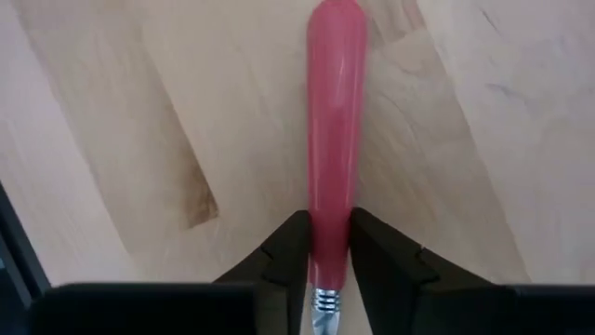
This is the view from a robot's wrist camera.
What's the distance from my viewpoint to the point at (217, 102)? Measure in inches. Answer: 3.4 inches
the camera and the point at (5, 192) less than 2 inches apart? Return a boolean. Answer: false
how far away is the point at (5, 192) from the point at (100, 220)
Measure in inches. Answer: 1.3 inches
Roughly how far is the point at (416, 124) from the point at (217, 102) in the actual scene? Measure in inches. Answer: 2.2 inches
the depth at the point at (322, 138)? Measure in inches. Answer: 3.3 inches
Give me the range from the camera to the point at (100, 220). Measure in inches. Answer: 3.8 inches
